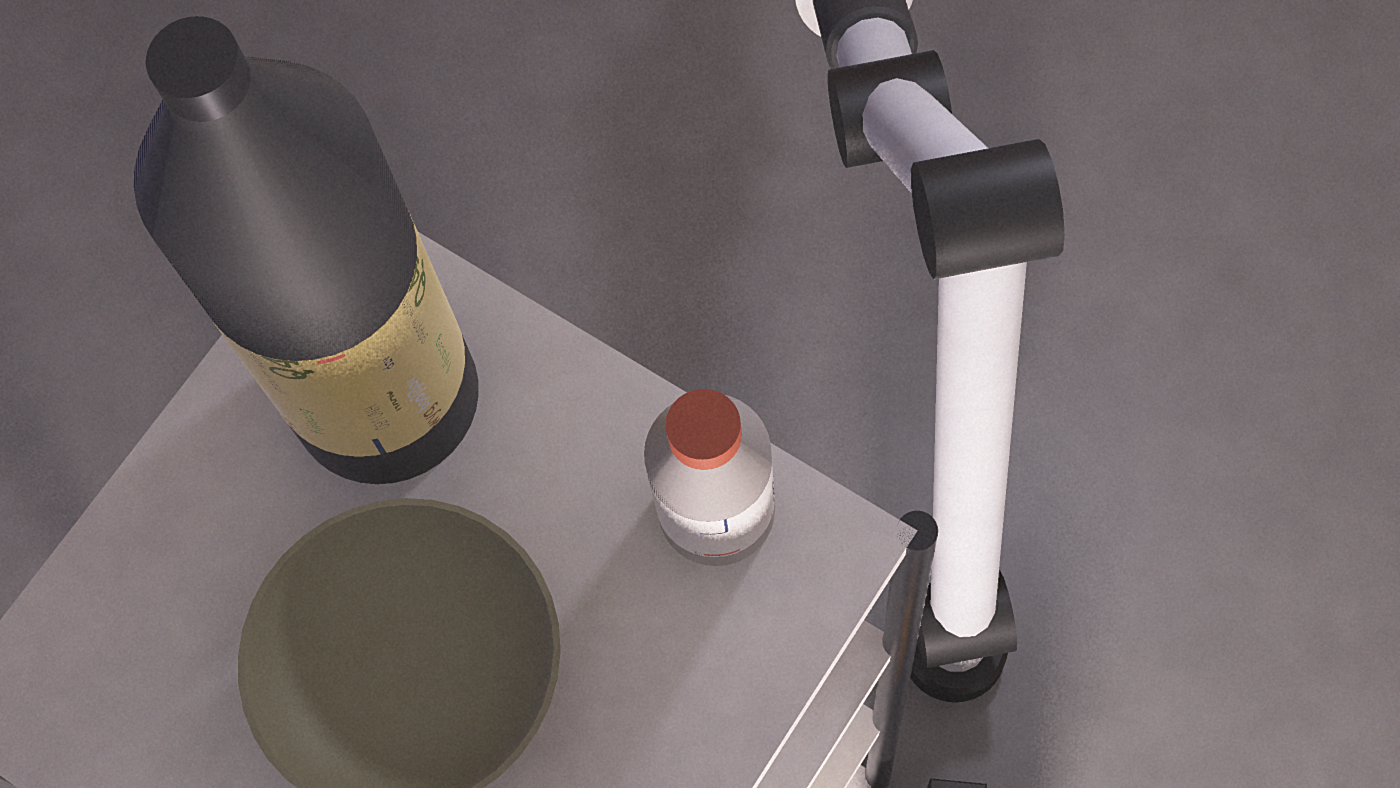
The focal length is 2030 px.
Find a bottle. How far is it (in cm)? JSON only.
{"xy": [711, 477], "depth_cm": 81.8}
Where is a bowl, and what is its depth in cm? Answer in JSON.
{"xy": [399, 651], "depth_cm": 89.5}
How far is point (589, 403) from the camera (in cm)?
93.6
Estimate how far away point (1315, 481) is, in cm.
157.3
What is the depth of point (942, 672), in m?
1.501
